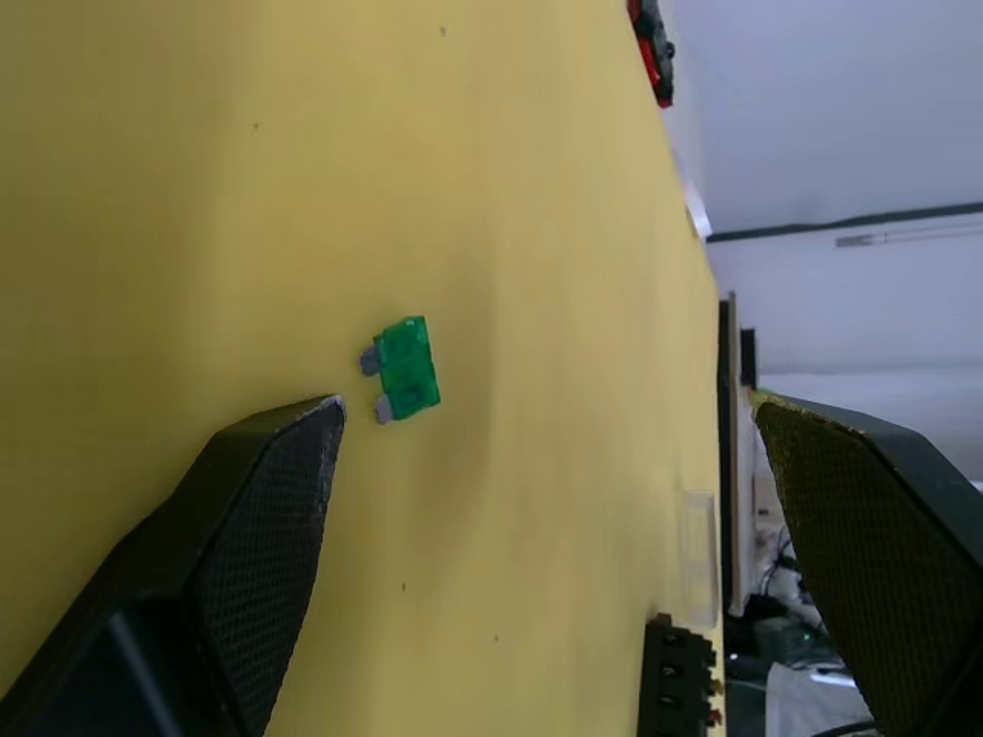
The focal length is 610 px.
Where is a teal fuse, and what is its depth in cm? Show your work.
Position in the image: (406, 369)
Edges: (389, 325), (408, 419)
Span in pixels = √((408 − 389)² + (419 − 325)²) = 96 px
Actual span ≈ 1.9 cm
Distance from the camera = focal length × actual span ÷ span in pixels = 610 × 1.9 ÷ 96 = 12.1 cm
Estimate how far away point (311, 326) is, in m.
0.103
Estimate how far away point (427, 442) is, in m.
0.131
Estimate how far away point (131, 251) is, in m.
0.076
